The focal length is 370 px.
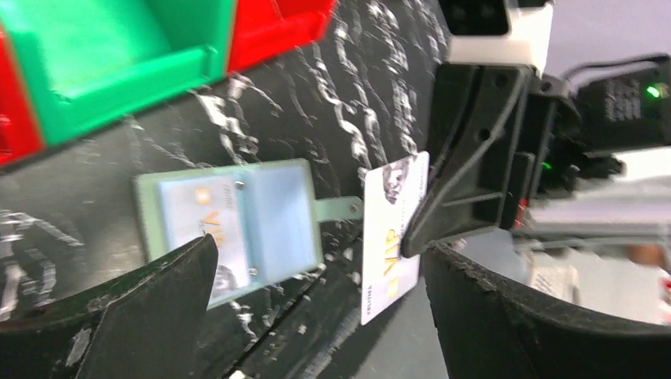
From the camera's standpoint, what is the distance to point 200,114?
0.924 feet

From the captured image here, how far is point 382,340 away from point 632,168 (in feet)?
0.991

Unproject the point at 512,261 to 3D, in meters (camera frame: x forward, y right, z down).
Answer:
(0.803, 0.379, 0.155)

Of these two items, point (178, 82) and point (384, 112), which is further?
point (384, 112)

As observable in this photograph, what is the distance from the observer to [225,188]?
284 mm

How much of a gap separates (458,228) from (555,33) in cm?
55.5

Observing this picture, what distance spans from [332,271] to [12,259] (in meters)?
0.262

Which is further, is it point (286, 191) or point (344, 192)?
point (344, 192)

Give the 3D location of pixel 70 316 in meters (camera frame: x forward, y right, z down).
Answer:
(0.066, -0.049, 0.023)

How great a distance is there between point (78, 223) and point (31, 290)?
43 mm

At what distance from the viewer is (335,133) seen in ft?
1.305

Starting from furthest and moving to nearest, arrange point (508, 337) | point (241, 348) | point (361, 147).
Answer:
point (361, 147)
point (241, 348)
point (508, 337)

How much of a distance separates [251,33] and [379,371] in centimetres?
38.1

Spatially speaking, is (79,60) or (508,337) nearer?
(508,337)

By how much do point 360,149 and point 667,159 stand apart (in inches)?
10.73

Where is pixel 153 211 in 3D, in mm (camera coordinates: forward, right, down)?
(244, -122, 15)

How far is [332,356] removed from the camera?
374 mm

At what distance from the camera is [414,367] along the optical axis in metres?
0.487

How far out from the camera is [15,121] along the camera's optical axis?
6.38 inches

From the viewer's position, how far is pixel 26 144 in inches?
6.82

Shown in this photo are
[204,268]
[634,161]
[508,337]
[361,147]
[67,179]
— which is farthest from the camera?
[361,147]

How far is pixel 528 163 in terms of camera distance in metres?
0.225

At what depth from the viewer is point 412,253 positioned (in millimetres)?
204
